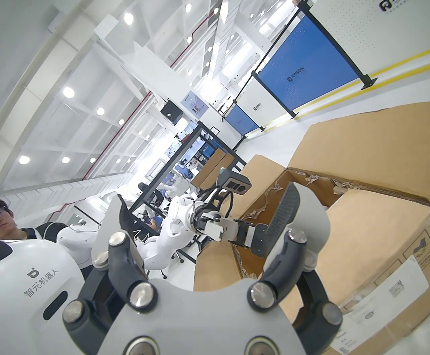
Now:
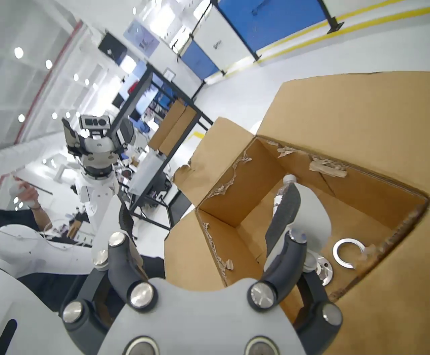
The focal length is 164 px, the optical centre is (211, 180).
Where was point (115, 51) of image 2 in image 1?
[173, 114]
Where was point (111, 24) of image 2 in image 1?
[172, 94]
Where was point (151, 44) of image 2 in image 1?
[201, 108]
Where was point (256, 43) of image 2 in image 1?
[293, 104]
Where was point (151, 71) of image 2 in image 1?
[201, 127]
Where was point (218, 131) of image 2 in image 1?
[253, 166]
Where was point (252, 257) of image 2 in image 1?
hidden
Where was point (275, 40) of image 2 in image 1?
[310, 99]
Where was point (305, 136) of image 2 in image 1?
[324, 161]
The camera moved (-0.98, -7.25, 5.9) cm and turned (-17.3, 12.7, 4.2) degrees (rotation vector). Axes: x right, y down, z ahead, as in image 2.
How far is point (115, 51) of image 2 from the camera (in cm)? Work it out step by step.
Match in image 1: (173, 114)
Lens distortion: too large to triangulate
Depth by eye ~ 307.8 cm
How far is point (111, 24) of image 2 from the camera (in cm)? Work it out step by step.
Match in image 1: (172, 94)
Lens distortion: too large to triangulate
Depth by eye ~ 282.6 cm
